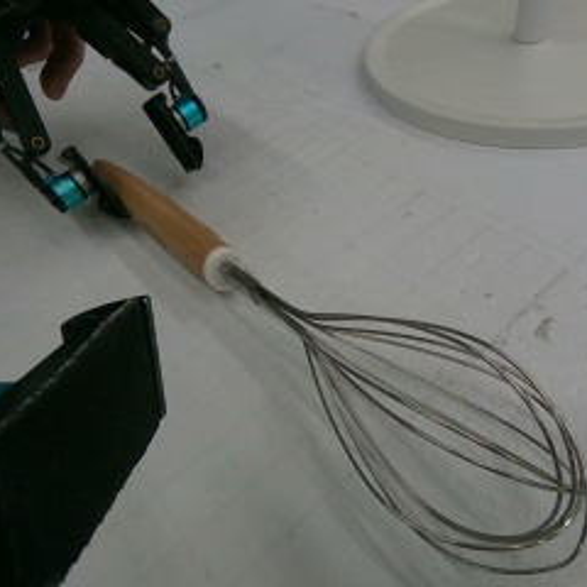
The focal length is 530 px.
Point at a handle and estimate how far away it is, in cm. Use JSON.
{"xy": [184, 236], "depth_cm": 22.2}
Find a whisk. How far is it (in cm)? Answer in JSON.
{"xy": [451, 429], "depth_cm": 17.0}
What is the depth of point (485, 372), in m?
0.18
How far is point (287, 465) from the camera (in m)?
0.17
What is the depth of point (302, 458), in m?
0.17
